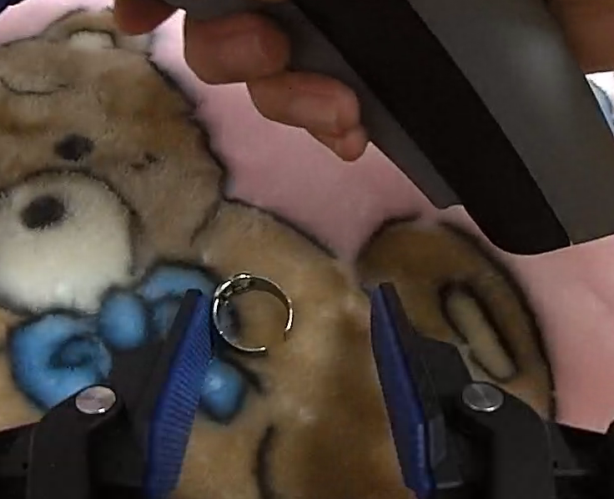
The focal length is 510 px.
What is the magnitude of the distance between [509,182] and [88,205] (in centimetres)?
10.6

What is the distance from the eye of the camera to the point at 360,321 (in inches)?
5.20

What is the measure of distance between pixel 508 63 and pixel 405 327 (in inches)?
2.17

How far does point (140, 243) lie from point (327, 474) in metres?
0.074

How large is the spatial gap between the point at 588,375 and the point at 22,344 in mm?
158

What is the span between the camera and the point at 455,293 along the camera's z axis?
0.470 feet

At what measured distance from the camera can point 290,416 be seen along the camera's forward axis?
11.5 cm

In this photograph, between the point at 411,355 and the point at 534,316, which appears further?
the point at 534,316

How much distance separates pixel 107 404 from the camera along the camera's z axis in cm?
7.9

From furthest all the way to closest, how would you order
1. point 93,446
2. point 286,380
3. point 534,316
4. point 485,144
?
point 534,316, point 286,380, point 485,144, point 93,446

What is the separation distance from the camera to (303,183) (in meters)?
0.151

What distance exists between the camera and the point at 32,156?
0.134 m

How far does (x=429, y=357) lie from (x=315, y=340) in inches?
1.46

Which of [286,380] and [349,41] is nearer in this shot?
[349,41]

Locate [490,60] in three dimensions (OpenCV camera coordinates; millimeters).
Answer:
(32, -32, 82)

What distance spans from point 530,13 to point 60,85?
144mm

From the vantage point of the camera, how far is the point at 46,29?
0.164 metres

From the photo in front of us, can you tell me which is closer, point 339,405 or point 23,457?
point 23,457

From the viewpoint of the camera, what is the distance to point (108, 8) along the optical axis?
0.179 m

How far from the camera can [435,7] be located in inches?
3.01

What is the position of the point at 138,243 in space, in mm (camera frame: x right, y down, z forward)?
(-43, -1, 128)

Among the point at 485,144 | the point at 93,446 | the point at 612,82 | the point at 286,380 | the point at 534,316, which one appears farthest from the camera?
the point at 612,82

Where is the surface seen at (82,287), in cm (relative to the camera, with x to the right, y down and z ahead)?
(-5.5, 1.1, 11.8)
